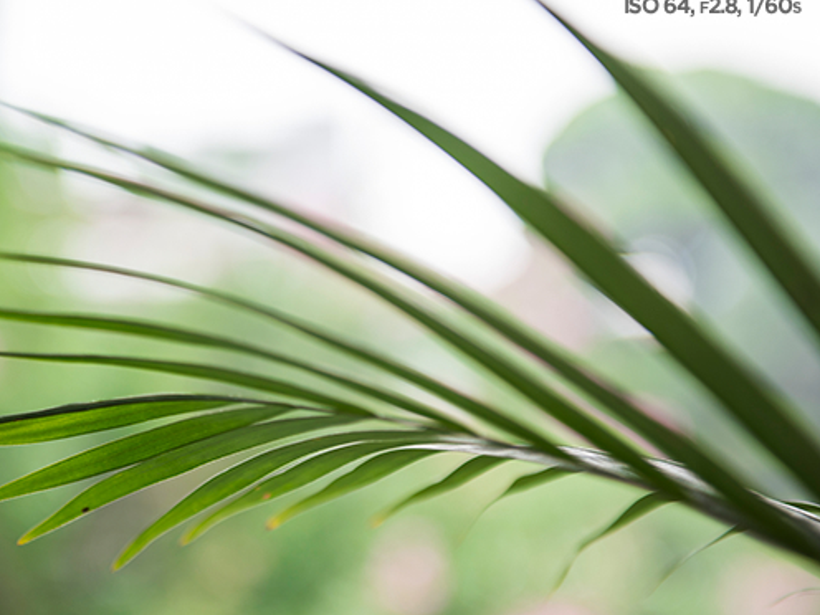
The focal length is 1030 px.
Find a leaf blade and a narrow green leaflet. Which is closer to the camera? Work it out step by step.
Leaf blade: pixel (177, 465), depth ≈ 30.3 cm
Narrow green leaflet: pixel (467, 303), depth ≈ 26.6 cm
Compare the depths: 26.6 < 30.3
Closer: narrow green leaflet
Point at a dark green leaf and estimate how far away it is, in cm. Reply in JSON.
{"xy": [167, 336], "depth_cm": 31.7}
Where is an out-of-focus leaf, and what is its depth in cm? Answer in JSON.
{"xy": [237, 303], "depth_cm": 32.7}
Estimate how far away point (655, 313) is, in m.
0.227
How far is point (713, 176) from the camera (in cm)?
21.3
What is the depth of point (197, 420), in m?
0.302
